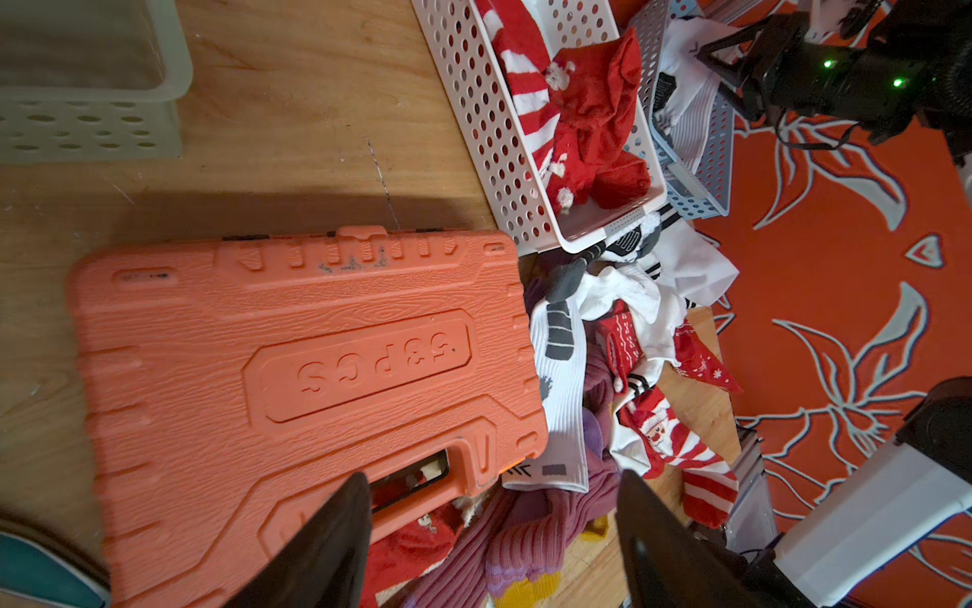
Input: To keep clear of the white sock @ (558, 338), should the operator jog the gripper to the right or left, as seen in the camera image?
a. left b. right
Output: a
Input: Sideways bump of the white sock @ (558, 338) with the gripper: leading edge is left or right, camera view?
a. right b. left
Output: a
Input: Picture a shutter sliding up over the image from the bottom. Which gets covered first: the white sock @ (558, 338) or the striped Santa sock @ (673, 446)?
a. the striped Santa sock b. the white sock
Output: a
